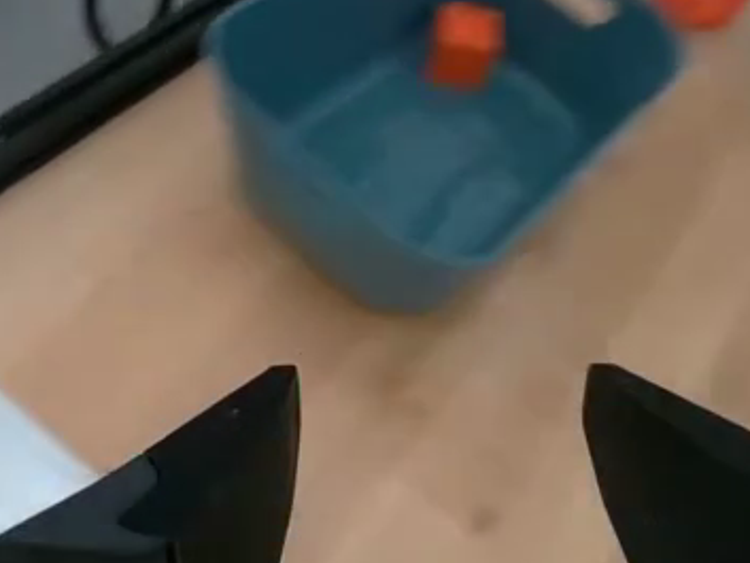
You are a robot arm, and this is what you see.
Describe the move, relative to the hand, that would put the fingertips at the red block located at x=466, y=43. A rough figure will do.

right 36 millimeters, up 51 millimeters, forward 284 millimeters

